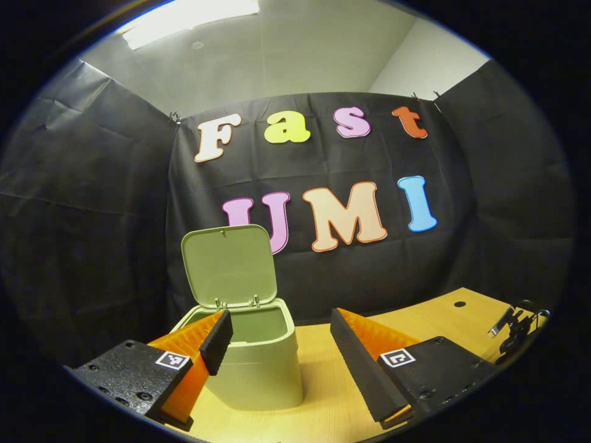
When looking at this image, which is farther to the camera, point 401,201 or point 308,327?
point 401,201

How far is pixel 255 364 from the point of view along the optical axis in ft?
0.64

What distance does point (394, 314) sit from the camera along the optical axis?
0.60 metres

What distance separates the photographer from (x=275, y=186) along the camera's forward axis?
805mm

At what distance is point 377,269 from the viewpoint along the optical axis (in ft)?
2.43

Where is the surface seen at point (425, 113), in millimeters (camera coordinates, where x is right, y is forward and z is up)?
(749, 742, 686)

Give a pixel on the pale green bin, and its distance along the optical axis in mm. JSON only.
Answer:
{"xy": [258, 363], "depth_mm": 195}

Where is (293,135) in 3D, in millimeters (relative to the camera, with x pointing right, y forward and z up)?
(-4, 840, 465)

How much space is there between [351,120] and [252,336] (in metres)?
1.06

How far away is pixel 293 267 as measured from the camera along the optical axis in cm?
76.4

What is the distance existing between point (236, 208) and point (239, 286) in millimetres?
506

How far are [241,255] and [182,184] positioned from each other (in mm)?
716

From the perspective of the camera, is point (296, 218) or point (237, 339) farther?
point (296, 218)

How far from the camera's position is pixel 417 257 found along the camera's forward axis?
28.59 inches

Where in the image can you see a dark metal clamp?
[516,323]

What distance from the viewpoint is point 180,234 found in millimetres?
805

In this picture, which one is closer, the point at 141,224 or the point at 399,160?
the point at 141,224

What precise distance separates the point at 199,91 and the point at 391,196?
2.26 m

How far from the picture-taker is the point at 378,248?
748 millimetres
